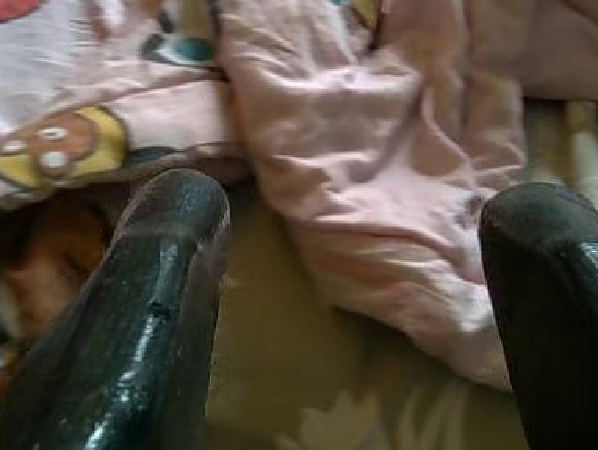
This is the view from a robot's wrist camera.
**Question:** Check which of the spot at pixel column 550, row 273 and the spot at pixel column 234, row 110 is farther from the camera.
**Answer:** the spot at pixel column 234, row 110

**Question:** Give me the depth of the spot at pixel column 392, row 250.
**Answer:** approximately 12.5 in

**Question:** What is the depth value of the spot at pixel column 160, row 170?
**Answer:** approximately 13.7 in

**Question:** Find the distance between the spot at pixel column 3, row 101 and the camera.
**Answer:** approximately 17.6 in

**Question:** Would you say the spot at pixel column 570, row 165 or the spot at pixel column 27, row 311 is farther from the camera?
**Answer:** the spot at pixel column 570, row 165

**Question:** In three-dimensional space, how far apart are the spot at pixel column 27, row 311 and the spot at pixel column 160, row 170?
**Answer:** approximately 3.9 in

**Question:** Using depth, how far is the spot at pixel column 234, row 110 from the spot at pixel column 550, row 273?
**Answer:** approximately 12.8 in

**Question:** Distance between the spot at pixel column 3, row 101 and the spot at pixel column 570, row 165 please
**Answer:** approximately 15.6 in

